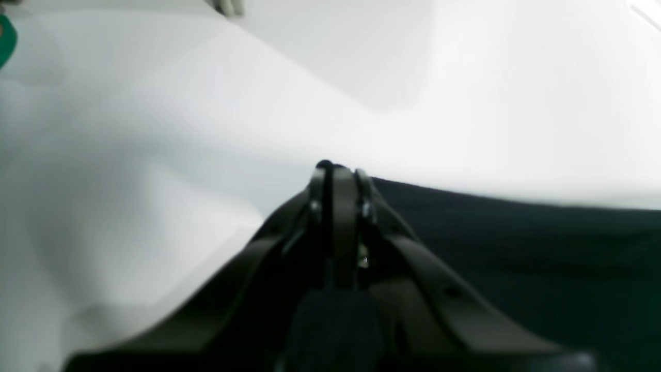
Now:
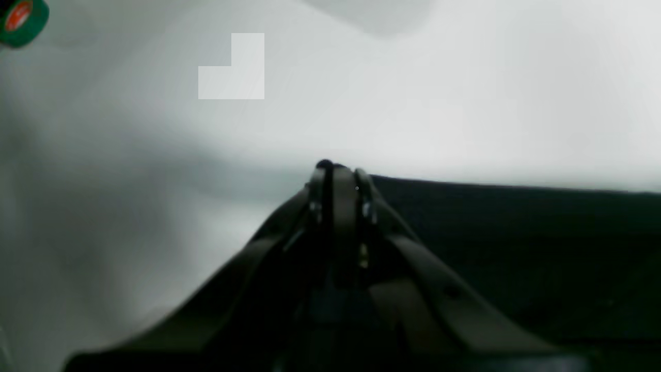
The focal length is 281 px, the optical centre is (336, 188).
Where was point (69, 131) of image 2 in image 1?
[21, 173]
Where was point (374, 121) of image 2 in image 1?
hidden
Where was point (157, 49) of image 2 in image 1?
[139, 90]
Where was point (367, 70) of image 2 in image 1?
[365, 140]
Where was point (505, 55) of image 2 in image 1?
[498, 140]
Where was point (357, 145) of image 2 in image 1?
hidden
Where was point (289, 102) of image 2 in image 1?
[281, 167]
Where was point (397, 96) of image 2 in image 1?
[392, 171]
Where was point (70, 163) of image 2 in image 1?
[17, 211]
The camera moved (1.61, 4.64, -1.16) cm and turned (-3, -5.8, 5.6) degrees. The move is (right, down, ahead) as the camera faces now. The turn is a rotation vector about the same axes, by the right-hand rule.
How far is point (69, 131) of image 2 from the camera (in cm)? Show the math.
Match in image 1: (21, 173)
Lens distortion: too large to triangulate
Depth ≈ 22.5 cm
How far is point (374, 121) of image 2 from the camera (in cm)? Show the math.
Match in image 1: hidden, so can't triangulate
Depth ≈ 23.0 cm
